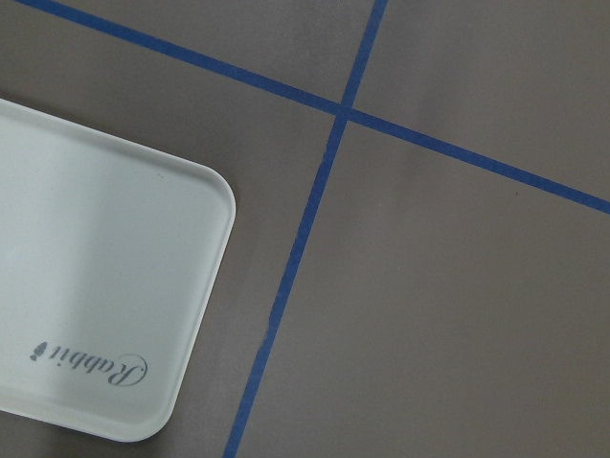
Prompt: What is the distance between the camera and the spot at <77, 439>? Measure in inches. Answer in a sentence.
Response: Seen from the camera, the spot at <77, 439> lies at a depth of 14.0 inches.

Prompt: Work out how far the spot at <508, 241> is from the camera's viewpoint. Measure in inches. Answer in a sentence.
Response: The distance from the camera to the spot at <508, 241> is 15.1 inches.

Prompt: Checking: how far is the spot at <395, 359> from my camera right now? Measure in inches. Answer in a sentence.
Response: Relative to the camera, the spot at <395, 359> sits at a depth of 14.9 inches.

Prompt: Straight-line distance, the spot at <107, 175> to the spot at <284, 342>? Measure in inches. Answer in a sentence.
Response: The spot at <107, 175> and the spot at <284, 342> are 7.7 inches apart.

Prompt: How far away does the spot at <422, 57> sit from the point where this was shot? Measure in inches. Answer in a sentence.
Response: The depth of the spot at <422, 57> is 14.6 inches.

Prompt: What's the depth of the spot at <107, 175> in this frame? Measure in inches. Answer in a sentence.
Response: The spot at <107, 175> is at a depth of 13.6 inches.

